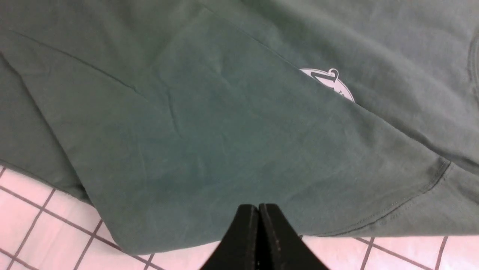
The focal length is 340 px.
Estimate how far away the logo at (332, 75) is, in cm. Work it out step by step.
Actual span ~ 1.7 cm
Endpoints: (327, 86), (336, 69)
Span in pixels = sqrt((336 - 327)**2 + (86 - 69)**2) = 19 px
Depth = focal length * actual span / span in pixels = 340 * 1.7 / 19 = 30.4 cm
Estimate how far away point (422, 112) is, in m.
0.278
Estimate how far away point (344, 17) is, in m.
0.308
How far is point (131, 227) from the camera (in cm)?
26.1
